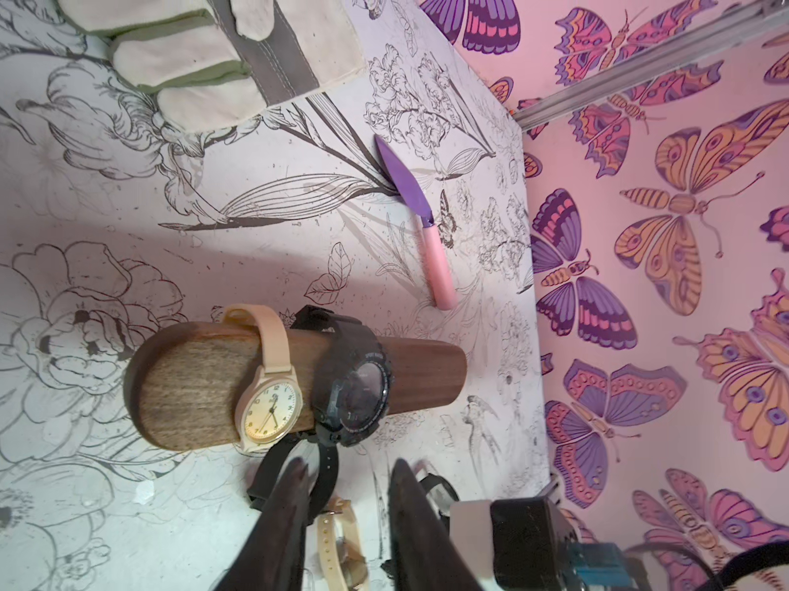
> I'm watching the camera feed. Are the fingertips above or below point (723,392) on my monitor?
In the image, the fingertips are below point (723,392).
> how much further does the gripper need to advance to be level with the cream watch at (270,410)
Close to 5.1 centimeters.
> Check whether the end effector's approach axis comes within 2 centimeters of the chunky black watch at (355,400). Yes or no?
no
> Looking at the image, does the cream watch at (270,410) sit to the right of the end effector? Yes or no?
no
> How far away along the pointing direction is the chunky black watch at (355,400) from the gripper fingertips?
About 7.2 centimeters along the axis.
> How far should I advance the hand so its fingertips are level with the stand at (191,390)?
Around 4.1 centimeters to go.
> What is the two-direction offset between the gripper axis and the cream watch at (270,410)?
Move 3.7 centimeters to the left and 2.8 centimeters down.
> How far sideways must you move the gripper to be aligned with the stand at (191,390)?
Best guess: 6.5 centimeters to the left.
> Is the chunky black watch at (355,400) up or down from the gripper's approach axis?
Move down.
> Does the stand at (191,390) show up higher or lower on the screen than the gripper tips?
In the photo, the stand at (191,390) appears higher than the gripper tips.
